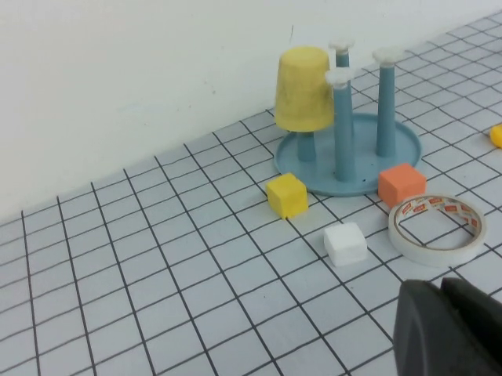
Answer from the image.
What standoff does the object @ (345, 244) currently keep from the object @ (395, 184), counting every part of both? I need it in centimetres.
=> 7 centimeters
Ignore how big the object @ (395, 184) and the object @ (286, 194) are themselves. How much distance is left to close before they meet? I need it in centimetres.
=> 8 centimeters
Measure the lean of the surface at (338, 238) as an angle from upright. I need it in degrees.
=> 87 deg
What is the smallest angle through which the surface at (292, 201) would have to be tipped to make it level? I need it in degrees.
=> 86 deg
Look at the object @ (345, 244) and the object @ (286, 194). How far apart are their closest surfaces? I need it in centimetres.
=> 7 centimeters
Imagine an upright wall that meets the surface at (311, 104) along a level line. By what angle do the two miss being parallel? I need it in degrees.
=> 5 deg
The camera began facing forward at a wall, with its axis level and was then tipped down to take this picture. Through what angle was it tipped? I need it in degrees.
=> 36 deg
